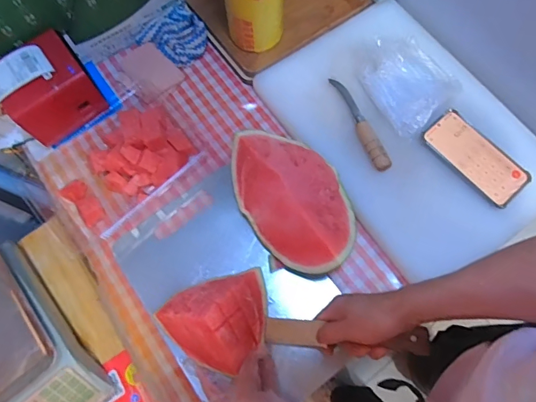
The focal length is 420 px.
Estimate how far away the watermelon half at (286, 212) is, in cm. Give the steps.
Edge pixels: (242, 131), (332, 272)
Real span parallel to the image plane ≈ 23.9 cm
Apparent span = √((332 - 242)² + (272 - 131)²) = 167 px
Depth = focal length × real span / apparent span = 420 × 23.9 / 167 = 60.1 cm
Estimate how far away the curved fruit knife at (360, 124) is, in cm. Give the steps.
Edge pixels: (334, 78), (386, 171)
Real span parallel to the image plane ≈ 16.6 cm
Apparent span = √((386 - 334)² + (171 - 78)²) = 107 px
Depth = focal length × real span / apparent span = 420 × 16.6 / 107 = 65.2 cm
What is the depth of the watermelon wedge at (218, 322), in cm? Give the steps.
Edge pixels: (155, 315), (266, 314)
Real span parallel to the image plane ≈ 14.1 cm
Apparent span = √((266 - 155)² + (315 - 314)²) = 111 px
Depth = focal length × real span / apparent span = 420 × 14.1 / 111 = 53.4 cm
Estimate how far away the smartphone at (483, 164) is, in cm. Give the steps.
Edge pixels: (433, 123), (517, 194)
Real span parallel to the image plane ≈ 16.7 cm
Apparent span = √((517 - 433)² + (194 - 123)²) = 110 px
Depth = focal length × real span / apparent span = 420 × 16.7 / 110 = 63.8 cm
